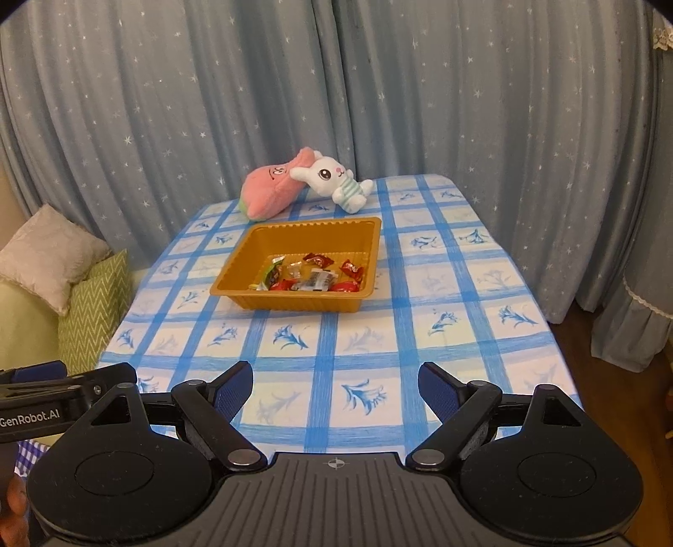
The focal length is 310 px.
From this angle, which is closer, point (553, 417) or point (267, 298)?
point (553, 417)

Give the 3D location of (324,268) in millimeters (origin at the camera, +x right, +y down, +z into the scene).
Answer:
(-21, -42, 596)

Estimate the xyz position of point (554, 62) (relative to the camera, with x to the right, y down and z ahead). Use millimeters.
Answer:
(725, -756, 636)

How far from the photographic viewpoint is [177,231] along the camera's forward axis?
1131 millimetres

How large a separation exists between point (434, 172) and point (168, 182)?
941mm

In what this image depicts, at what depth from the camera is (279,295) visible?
0.470m

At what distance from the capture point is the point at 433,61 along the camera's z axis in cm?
71.7

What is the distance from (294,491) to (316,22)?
0.977 metres

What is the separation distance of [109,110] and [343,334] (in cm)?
111.0

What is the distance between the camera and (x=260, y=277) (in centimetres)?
61.4

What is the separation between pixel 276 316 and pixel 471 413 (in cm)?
47.4

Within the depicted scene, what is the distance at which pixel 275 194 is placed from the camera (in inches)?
29.12

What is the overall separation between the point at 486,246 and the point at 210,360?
553 mm

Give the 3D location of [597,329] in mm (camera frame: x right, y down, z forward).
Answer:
(1244, 182, 1103)

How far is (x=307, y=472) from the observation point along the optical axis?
2.07 inches

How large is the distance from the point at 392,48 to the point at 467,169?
0.466 meters

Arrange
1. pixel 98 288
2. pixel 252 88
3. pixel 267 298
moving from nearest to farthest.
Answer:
pixel 267 298 → pixel 252 88 → pixel 98 288

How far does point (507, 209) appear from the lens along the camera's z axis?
3.394 feet

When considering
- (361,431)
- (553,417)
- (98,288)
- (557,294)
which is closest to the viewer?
(553,417)

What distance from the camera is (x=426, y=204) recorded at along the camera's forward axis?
2.450ft

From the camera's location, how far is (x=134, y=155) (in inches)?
34.86

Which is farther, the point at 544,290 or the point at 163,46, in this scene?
the point at 544,290

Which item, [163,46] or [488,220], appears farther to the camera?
[488,220]
